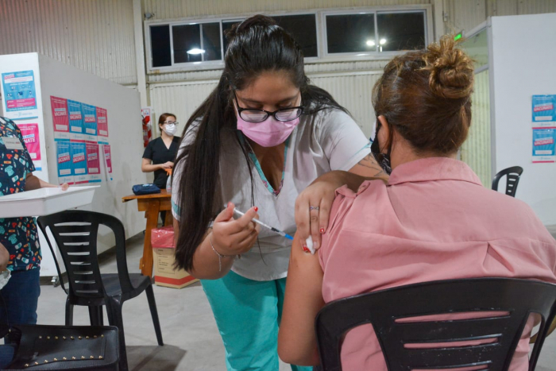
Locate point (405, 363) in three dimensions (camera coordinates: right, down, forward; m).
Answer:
(0.22, 0.30, 0.71)

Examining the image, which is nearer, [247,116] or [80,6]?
[247,116]

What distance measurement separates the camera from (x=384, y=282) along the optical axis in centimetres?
71

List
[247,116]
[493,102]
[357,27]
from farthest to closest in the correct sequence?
[357,27] > [493,102] > [247,116]

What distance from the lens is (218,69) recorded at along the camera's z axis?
6.78 meters

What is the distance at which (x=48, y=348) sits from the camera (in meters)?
1.25

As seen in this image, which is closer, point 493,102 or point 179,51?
point 493,102

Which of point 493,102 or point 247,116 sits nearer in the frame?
point 247,116

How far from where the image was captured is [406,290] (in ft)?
2.14

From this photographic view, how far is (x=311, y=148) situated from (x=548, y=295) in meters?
0.66

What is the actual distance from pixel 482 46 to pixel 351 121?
182 inches

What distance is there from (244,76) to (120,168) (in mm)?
4401

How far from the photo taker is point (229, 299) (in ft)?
3.93

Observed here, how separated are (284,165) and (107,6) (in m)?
6.93

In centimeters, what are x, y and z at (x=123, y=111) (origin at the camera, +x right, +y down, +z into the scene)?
(-193, -92, 519)

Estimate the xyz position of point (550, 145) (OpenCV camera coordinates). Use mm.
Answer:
(2861, -416, 4363)

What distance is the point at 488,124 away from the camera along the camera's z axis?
4934mm

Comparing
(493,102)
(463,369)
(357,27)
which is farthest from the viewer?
(357,27)

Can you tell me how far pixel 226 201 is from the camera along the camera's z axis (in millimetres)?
1147

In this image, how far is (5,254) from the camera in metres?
1.24

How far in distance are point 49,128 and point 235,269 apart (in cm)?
306

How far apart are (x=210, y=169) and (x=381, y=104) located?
1.49 feet

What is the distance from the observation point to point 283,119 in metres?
1.04
